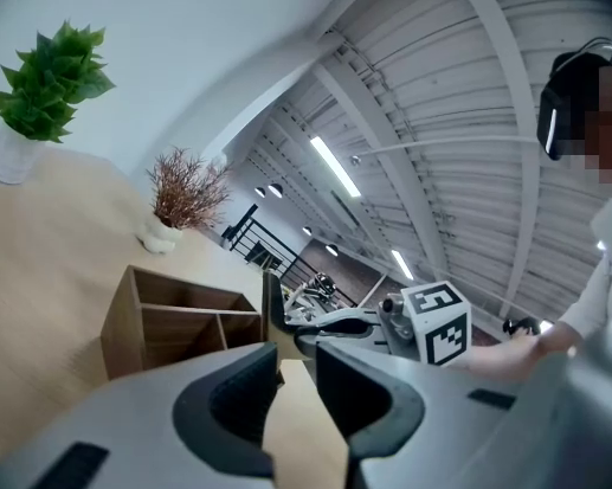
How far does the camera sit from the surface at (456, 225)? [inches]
About 98.2 in

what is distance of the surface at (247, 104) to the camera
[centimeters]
About 117.2 cm

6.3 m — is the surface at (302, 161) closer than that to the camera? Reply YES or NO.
YES

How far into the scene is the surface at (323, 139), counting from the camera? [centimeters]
About 322.2 cm

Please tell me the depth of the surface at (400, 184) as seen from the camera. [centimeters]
About 232.4 cm

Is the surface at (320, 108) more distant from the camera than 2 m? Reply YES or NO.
YES

